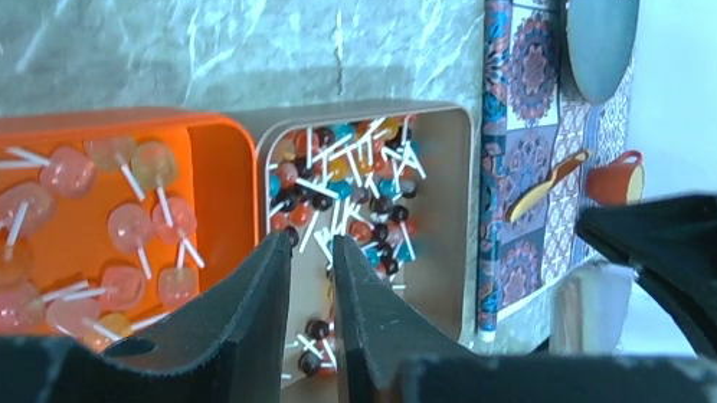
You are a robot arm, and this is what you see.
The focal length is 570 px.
- gripper has to go left to reach the orange tray seen at (x=48, y=219)? True or false?
= true
- How far to the side of the end effector does the gold tin seen at (x=364, y=190) lie (metres)?
= right: 0.025
